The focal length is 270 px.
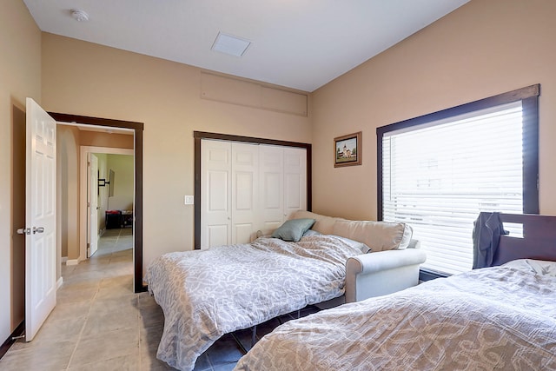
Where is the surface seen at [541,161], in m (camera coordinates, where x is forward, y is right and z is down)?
(2.00, 1.97, -0.18)

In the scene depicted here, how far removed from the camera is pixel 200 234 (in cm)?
359

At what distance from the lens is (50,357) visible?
78.3 inches

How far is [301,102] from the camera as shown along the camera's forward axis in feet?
14.6

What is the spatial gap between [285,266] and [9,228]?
2.31 m

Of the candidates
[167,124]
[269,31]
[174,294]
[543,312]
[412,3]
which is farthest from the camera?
[167,124]

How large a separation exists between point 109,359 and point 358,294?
1982 mm

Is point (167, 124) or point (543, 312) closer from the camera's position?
point (543, 312)

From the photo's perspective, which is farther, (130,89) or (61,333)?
(130,89)

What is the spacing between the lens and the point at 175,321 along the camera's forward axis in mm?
1802

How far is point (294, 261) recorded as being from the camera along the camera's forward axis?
2539mm

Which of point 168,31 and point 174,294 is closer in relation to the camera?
point 174,294

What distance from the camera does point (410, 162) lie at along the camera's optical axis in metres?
3.00

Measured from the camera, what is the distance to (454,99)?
2523 mm

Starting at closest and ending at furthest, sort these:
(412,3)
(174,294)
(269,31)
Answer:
1. (174,294)
2. (412,3)
3. (269,31)

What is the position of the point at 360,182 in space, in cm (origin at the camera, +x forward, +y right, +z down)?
(355, 109, -5)

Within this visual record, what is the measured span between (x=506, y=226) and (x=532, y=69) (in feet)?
4.03

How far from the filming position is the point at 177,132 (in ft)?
11.5

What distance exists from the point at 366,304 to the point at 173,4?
2.83 meters

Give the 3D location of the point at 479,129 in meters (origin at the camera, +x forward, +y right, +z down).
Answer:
(2.40, 1.81, -0.50)

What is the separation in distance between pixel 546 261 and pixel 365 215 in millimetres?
1767

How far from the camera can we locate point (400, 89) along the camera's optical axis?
3.03m

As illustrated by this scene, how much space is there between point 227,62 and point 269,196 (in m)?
1.98
